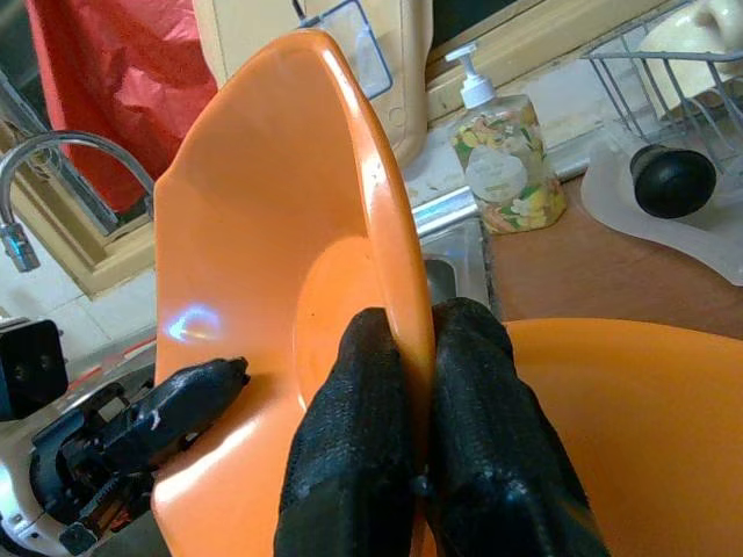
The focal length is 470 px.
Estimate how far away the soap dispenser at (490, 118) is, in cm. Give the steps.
Actual size ~ 17.6 cm
Edges: (464, 45), (529, 229)
Size in the image = sqrt((529 - 464)**2 + (229 - 45)**2) = 195 px
Depth = focal length * actual size / size in the image = 470 * 17.6 / 195 = 42.4 cm
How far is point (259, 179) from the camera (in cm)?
19.0
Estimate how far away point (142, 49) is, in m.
0.613
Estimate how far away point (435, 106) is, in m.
0.551
